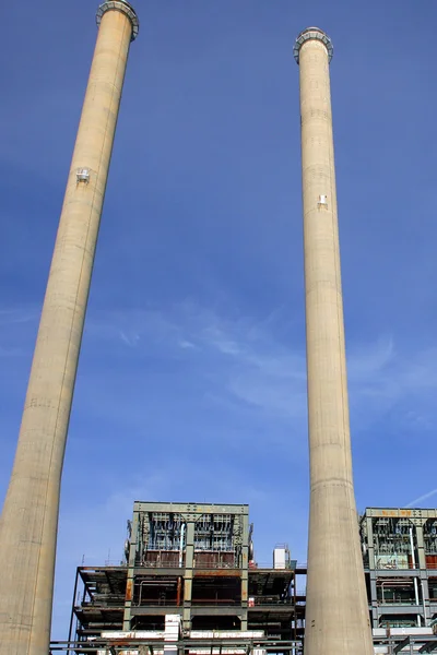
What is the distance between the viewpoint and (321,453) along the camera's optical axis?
37.8 metres

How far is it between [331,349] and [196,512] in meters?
26.7

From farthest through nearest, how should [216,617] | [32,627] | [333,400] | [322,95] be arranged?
[216,617], [322,95], [333,400], [32,627]

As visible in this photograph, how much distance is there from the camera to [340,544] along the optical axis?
34.6 m

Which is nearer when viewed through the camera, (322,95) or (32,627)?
(32,627)

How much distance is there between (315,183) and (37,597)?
92.6 feet

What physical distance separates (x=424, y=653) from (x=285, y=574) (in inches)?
1110

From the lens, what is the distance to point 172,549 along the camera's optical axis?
62188mm

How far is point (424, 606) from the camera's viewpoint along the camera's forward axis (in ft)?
205

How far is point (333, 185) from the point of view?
46688 mm

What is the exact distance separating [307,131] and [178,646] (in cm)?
3141

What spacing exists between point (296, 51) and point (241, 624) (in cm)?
4259

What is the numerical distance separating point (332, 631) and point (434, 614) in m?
34.0

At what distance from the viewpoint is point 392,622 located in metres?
62.8

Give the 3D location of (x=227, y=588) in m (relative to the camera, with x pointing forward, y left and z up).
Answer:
(61.19, -0.76, -21.52)

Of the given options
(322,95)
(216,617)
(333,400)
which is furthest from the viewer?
(216,617)

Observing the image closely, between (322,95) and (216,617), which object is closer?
(322,95)

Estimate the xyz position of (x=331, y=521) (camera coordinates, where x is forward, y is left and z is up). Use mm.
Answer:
(35281, -5361, -9195)

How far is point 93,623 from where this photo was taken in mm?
63656

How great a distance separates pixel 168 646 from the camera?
36.8 metres

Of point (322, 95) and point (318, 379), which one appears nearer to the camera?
point (318, 379)

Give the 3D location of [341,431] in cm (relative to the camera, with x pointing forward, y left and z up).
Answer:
(3838, -634, -538)

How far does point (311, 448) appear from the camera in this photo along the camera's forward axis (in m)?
38.7
